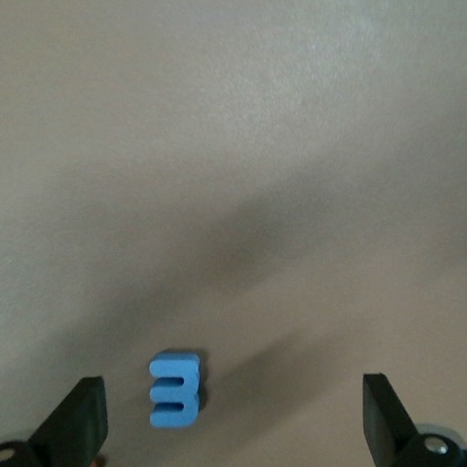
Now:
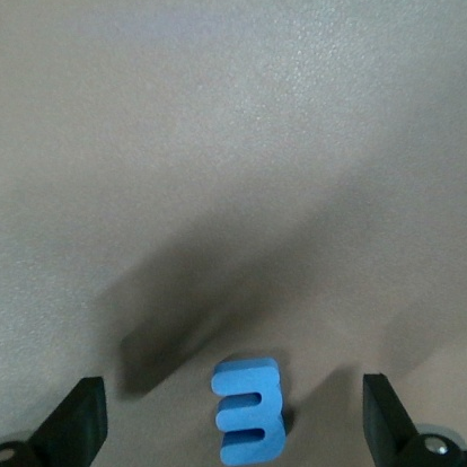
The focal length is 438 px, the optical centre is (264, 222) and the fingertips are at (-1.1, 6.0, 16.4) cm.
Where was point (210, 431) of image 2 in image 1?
[145, 401]
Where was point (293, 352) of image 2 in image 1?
[212, 350]
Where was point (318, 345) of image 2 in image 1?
[232, 345]
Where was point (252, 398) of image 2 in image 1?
[177, 381]
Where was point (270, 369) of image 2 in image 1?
[192, 362]
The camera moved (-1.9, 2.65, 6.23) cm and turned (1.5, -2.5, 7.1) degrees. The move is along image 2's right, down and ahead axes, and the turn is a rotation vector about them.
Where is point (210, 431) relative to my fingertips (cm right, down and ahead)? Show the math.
In image 1: (145, 401)
Lens distortion: small
Without the rotation = (145, 401) rotated by (-1.5, 2.5, -7.1) degrees = (188, 425)
Parallax in x = 188 − 210 = -22 px
Pixels from centre = 188 − 264 = -76 px
Depth = (focal length × move right − pixels from centre × move ahead) / parallax = (438 × (-1.9) − (-76) × 6.23) / (-22) = (-832.2 − (-473.48)) / (-22) = -358.72 / (-22) = 16.3 cm
Right of the camera = (x − centre x) × depth / focal length = (210 − 264) × 16.3 / 438 = -2.0 cm
Down from the camera = (y − centre y) × depth / focal length = (431 − 222) × 16.3 / 438 = 7.8 cm
Offset = (right, down, depth) − fingertips = (-2.0, 7.8, 16.3) − (-1.1, 6.0, 16.4) = (-0.9, 1.8, -0.1) cm
Between the fingers? no
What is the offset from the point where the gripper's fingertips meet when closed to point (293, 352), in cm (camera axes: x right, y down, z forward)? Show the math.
In image 1: (212, 350)
Lens distortion: small
Without the rotation = (212, 350) rotated by (-1.5, 2.5, -7.1) degrees = (248, 366)
Parallax in x = 248 − 293 = -45 px
Pixels from centre = 248 − 264 = -16 px
Depth = (focal length × move right − pixels from centre × move ahead) / parallax = (438 × (-1.9) − (-16) × 6.23) / (-45) = (-832.2 − (-99.68)) / (-45) = -732.52 / (-45) = 16.3 cm
Right of the camera = (x − centre x) × depth / focal length = (293 − 264) × 16.3 / 438 = 1.1 cm
Down from the camera = (y − centre y) × depth / focal length = (352 − 222) × 16.3 / 438 = 4.8 cm
Offset = (right, down, depth) − fingertips = (1.1, 4.8, 16.3) − (-1.1, 6.0, 16.4) = (2.2, -1.2, -0.1) cm
Between the fingers? maybe
